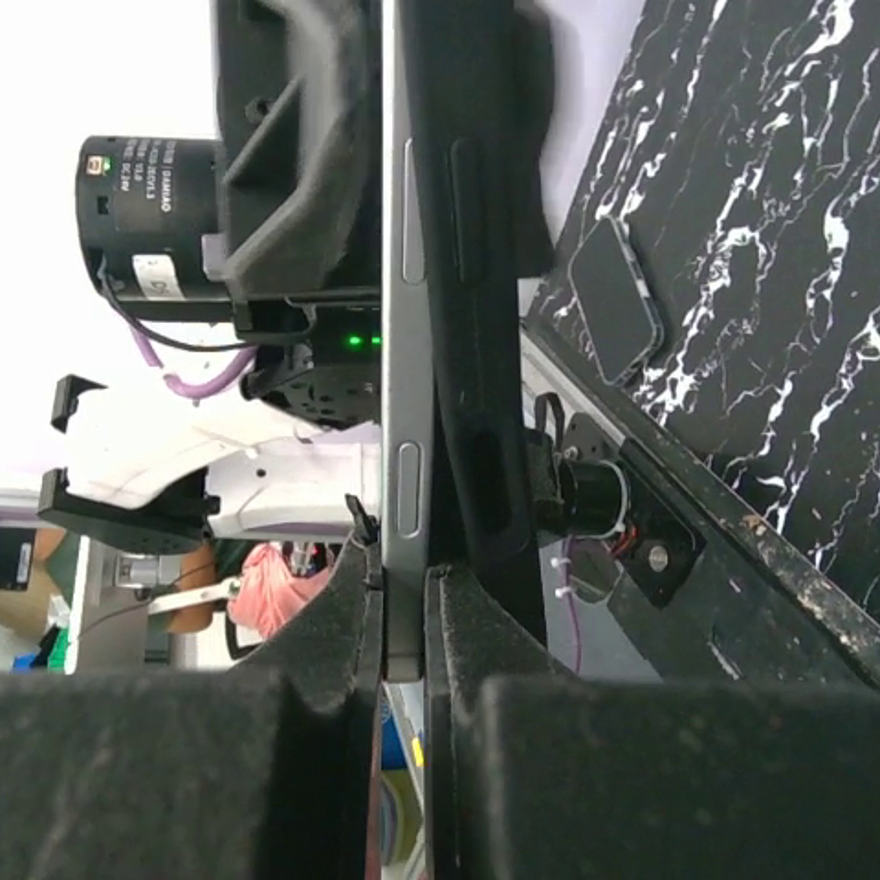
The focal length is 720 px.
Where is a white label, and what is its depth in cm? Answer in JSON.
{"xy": [153, 266], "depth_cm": 23.6}
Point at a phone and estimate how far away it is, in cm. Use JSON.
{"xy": [622, 316], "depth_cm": 61.5}
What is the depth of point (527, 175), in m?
0.098
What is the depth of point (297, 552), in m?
1.447
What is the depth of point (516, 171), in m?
0.096
